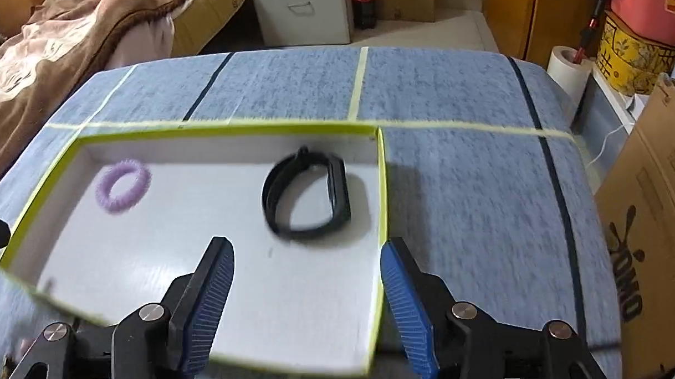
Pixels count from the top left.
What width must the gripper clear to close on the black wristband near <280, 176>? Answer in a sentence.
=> The breadth of the black wristband near <280, 176> is about 5.2 centimetres.
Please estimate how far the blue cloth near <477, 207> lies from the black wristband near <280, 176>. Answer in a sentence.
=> Measured in 3D, the distance from the blue cloth near <477, 207> to the black wristband near <280, 176> is 12.8 centimetres.
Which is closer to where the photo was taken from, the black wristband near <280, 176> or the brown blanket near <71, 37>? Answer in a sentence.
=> Weighing the black wristband near <280, 176> against the brown blanket for camera distance, the nearer is the black wristband.
